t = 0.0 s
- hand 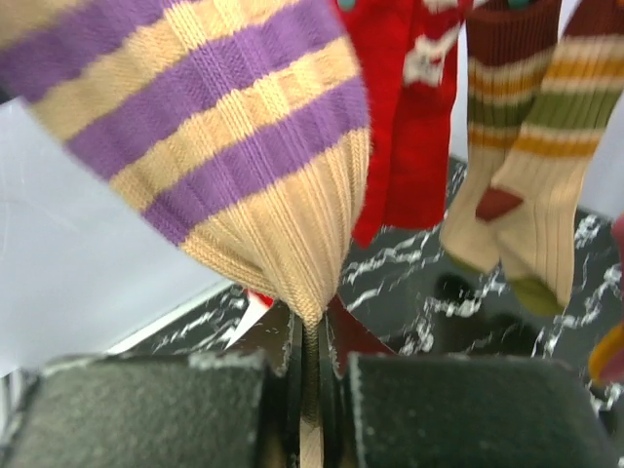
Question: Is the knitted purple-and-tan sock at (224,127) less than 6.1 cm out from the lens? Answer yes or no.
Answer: no

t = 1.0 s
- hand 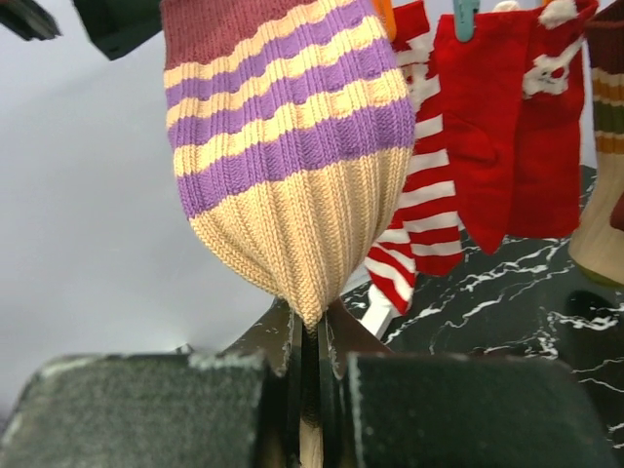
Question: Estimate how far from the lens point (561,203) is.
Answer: 38.2 cm

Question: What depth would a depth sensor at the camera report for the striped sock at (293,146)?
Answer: 9.3 cm

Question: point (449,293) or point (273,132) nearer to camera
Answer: point (273,132)

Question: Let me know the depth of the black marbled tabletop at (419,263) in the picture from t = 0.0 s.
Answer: 52.3 cm

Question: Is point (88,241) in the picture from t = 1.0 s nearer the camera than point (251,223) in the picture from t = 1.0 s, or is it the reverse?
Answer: point (251,223) in the picture from t = 1.0 s

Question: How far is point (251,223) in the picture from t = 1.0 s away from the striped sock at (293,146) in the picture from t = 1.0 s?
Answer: 2.1 cm

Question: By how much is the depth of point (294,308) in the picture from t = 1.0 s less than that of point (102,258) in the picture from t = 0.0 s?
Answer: 38.3 cm

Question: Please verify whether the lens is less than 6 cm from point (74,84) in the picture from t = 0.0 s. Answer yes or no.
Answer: no

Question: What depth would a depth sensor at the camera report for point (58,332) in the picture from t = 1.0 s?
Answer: 54.5 cm

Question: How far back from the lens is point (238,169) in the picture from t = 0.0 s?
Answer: 9.2 cm

